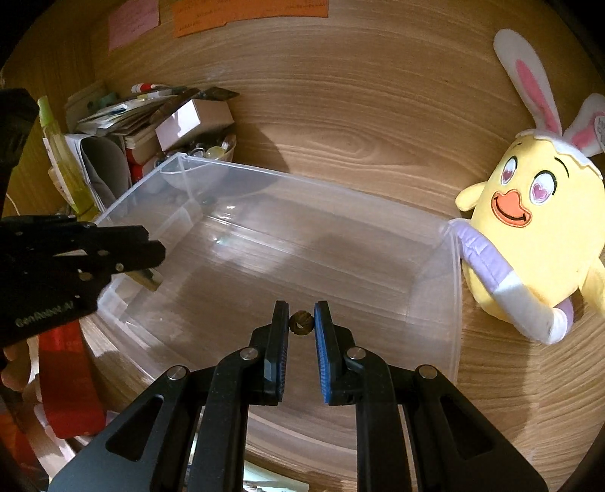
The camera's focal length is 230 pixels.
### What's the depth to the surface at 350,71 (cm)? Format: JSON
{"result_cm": 18.3}

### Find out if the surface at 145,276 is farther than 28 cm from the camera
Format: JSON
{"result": false}

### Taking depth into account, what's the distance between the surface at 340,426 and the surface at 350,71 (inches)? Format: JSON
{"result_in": 12.1}

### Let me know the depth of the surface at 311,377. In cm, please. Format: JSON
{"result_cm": 14.6}

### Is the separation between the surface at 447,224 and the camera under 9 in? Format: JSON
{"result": true}

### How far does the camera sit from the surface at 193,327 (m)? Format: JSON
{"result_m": 0.167}

